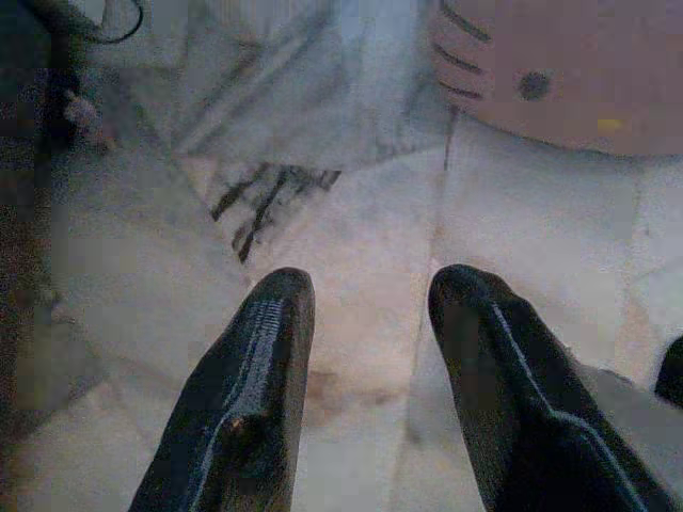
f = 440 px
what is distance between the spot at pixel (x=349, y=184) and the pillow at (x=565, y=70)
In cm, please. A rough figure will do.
31
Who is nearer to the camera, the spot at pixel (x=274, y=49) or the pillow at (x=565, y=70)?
pillow at (x=565, y=70)
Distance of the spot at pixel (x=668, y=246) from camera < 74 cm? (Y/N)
Y
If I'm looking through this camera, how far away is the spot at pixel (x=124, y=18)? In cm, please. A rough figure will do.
71
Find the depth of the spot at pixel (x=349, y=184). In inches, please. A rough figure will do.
25
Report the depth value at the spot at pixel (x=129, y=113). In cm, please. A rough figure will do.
71
